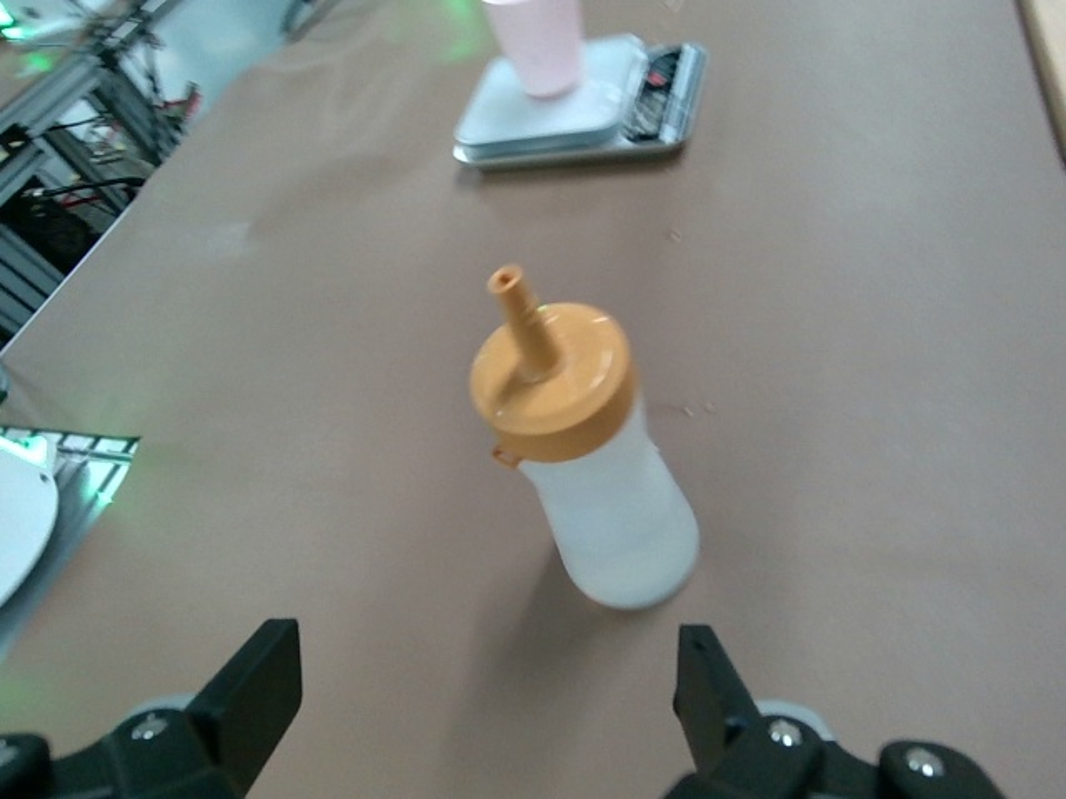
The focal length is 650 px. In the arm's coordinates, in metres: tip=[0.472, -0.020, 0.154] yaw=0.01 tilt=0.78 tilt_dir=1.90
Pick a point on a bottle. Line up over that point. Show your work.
Bottle: pixel (553, 378)
Going straight down, the gripper lands at: (617, 728)
Gap right in the image ≈ 0.019 m (measured in the arm's xy plane; from this camera angle, the point appears left of the landing spot)
Gap up in the image ≈ 0.076 m
Image right, in the arm's axes = (cos(yaw), sin(yaw)) = (cos(0.01), sin(0.01)) = (1.000, 0.010)
Image up, in the arm's axes = (-sin(yaw), cos(yaw)) = (-0.010, 1.000)
Move = gap right × image right + gap up × image up = 0.019 × (1.000, 0.010) + 0.076 × (-0.010, 1.000) = (0.018, 0.076) m
New position = tip + move = (0.472, -0.020) + (0.018, 0.076) = (0.490, 0.056) m
Length of the move = √(0.018² + 0.076²) = 0.078 m
Already lined up (within 0.02 m)? 0.078 ≥ 0.02, so no
